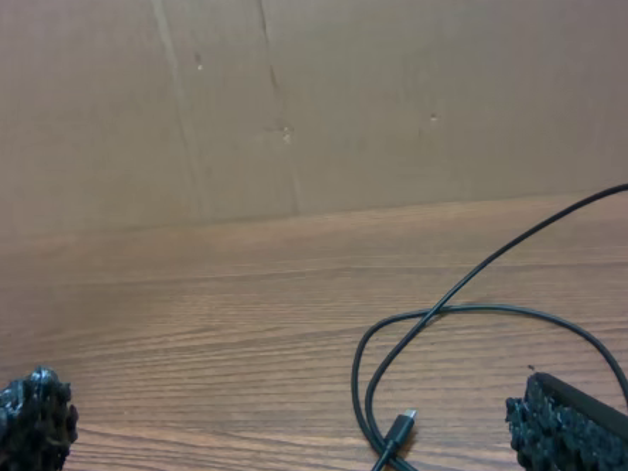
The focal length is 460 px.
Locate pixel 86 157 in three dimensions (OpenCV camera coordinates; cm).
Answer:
(-35.0, -12.0, 69.3)

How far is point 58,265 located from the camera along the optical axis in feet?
2.118

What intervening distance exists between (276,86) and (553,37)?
12.98 inches

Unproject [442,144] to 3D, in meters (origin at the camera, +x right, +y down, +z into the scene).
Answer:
(0.163, -0.116, 0.587)

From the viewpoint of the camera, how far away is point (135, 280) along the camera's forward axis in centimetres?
56.6

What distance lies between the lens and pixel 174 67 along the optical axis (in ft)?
2.000

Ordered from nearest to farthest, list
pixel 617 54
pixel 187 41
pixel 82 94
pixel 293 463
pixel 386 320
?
pixel 293 463 → pixel 386 320 → pixel 617 54 → pixel 187 41 → pixel 82 94

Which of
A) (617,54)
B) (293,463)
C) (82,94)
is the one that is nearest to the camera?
(293,463)

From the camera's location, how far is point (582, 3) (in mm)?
496

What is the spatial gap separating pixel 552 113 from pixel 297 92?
0.311m

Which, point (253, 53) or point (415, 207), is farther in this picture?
point (415, 207)

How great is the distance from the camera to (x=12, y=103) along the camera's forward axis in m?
0.679

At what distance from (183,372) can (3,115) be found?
0.561 metres

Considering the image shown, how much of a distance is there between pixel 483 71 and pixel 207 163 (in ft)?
1.261

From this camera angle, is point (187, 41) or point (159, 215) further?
point (159, 215)

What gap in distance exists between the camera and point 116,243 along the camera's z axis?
0.680 meters

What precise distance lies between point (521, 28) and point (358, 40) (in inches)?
7.23

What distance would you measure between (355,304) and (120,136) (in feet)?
1.473

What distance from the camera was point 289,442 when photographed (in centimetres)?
31.5

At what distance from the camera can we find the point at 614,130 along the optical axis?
0.542 metres

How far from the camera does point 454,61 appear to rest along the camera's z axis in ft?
1.783

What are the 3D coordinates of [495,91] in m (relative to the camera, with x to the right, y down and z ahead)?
(0.217, -0.172, 0.548)
